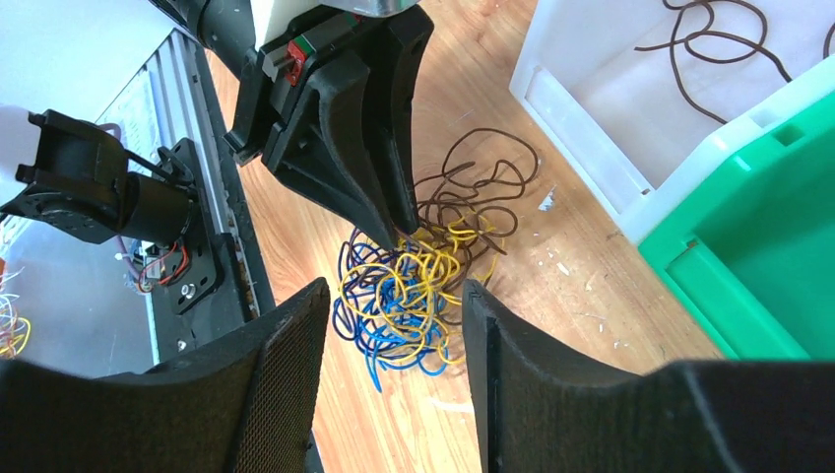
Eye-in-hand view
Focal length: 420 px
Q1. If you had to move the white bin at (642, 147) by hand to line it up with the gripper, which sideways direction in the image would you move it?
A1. Left

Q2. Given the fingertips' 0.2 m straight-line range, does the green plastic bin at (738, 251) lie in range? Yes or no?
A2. Yes

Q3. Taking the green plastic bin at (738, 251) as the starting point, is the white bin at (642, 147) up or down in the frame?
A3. Up

